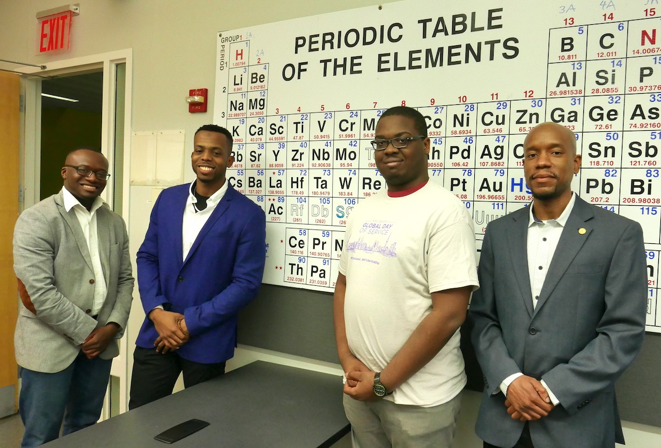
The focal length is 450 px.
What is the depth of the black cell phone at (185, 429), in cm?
147.6
